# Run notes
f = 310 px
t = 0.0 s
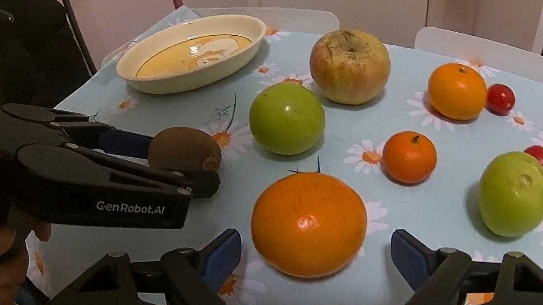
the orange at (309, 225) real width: 6 centimetres.
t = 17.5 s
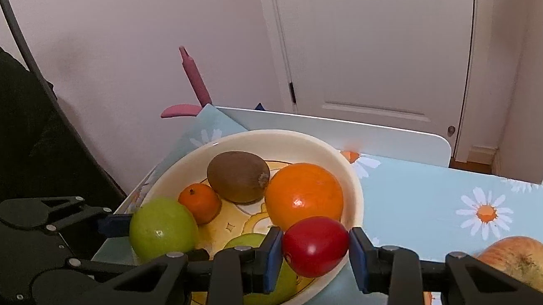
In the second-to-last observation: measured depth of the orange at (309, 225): 14 centimetres.
